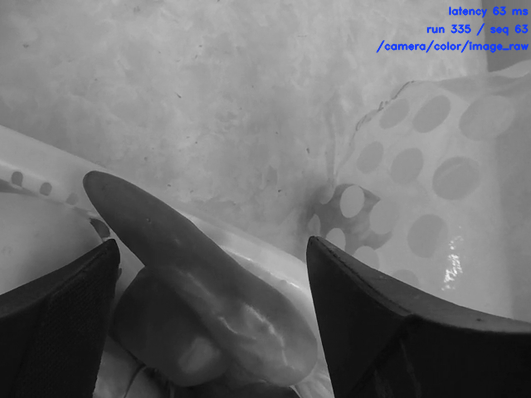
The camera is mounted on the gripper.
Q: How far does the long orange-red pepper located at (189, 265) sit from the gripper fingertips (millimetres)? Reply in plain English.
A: From the fingertips, the distance to the long orange-red pepper located at (189, 265) comes to 15 mm.
